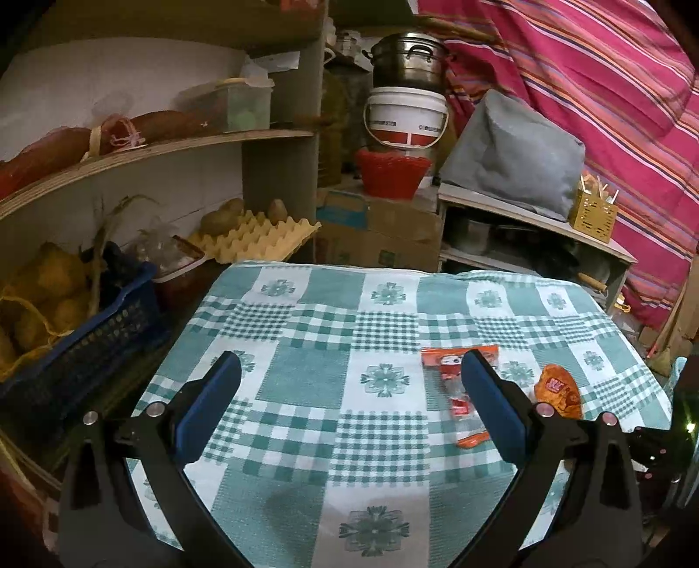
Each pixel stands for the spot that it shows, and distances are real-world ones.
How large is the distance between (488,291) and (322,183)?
59.9 cm

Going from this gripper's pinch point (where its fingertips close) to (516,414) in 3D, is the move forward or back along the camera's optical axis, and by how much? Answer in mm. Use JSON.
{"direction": "back", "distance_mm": 67}

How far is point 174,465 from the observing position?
0.043m

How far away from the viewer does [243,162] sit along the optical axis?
29.54 inches

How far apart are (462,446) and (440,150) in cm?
99.2

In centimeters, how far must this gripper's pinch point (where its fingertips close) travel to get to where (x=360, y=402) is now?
12.8

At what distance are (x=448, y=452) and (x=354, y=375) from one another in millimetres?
121

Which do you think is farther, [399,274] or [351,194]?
[351,194]

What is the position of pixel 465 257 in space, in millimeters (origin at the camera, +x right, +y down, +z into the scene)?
(386, -70, 839)

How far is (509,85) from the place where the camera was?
2.370ft

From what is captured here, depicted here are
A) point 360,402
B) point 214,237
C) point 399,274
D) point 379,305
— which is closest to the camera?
point 360,402

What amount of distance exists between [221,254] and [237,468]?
1.627 feet

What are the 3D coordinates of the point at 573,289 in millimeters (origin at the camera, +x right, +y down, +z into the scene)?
(459, 22, 413)

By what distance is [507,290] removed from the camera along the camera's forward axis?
40.1 cm

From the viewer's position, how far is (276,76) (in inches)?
22.62

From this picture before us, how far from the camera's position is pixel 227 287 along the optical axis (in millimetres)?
372

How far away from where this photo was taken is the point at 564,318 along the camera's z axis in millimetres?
342

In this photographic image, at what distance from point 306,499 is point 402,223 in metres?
0.644

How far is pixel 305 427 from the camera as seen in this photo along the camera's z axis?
0.663 ft

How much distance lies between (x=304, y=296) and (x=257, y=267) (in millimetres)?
111

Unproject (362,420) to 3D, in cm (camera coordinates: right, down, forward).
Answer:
(1.1, 12.4, 21.3)

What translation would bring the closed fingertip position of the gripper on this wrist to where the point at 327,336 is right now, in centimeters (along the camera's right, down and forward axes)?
(-2.5, 3.2, 17.4)

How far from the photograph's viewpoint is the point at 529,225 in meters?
0.792

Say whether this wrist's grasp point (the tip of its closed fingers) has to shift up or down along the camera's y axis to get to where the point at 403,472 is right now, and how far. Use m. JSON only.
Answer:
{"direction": "down", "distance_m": 0.118}

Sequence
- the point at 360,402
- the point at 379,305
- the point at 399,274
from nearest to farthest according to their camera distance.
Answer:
1. the point at 360,402
2. the point at 379,305
3. the point at 399,274

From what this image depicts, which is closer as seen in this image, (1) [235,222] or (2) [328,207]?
(1) [235,222]

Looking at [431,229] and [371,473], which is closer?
[371,473]
